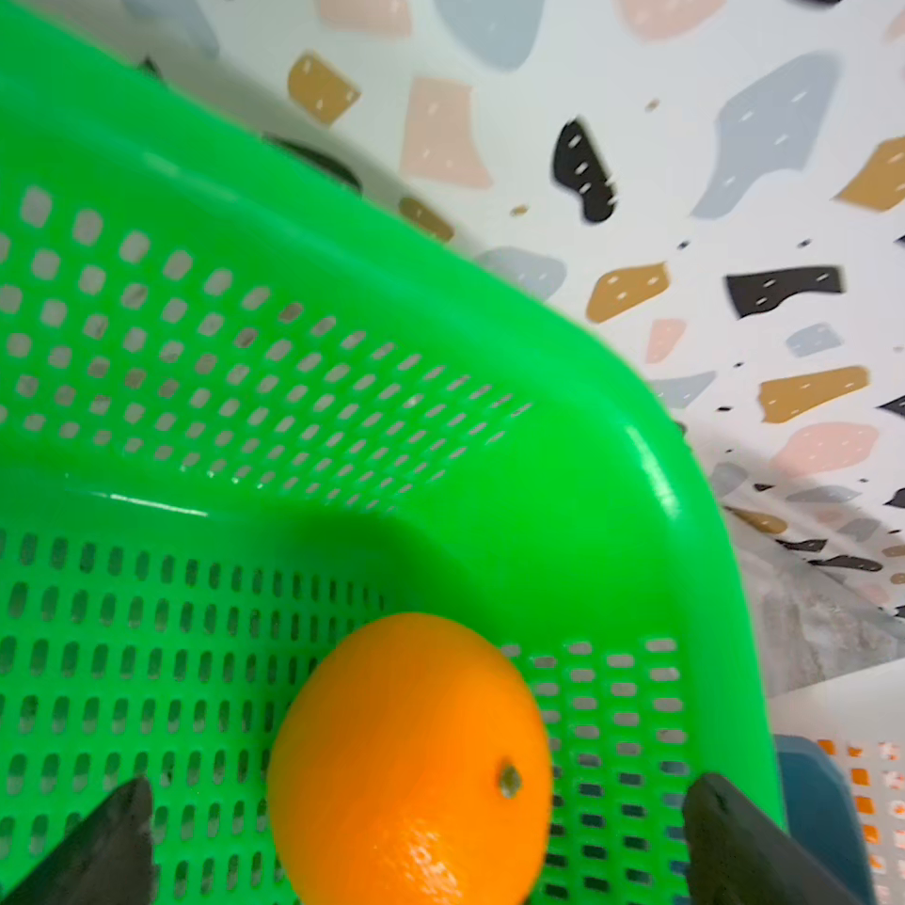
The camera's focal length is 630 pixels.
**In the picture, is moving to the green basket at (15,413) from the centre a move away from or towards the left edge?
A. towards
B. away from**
A

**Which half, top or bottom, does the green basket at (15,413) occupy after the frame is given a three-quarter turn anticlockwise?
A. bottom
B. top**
B

